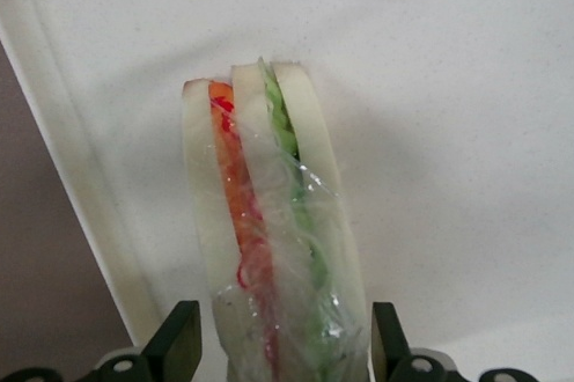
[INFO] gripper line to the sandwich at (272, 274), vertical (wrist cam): up 2.5 cm
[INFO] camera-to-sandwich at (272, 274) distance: 14.0 cm
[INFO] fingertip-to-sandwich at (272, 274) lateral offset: left 0.3 cm
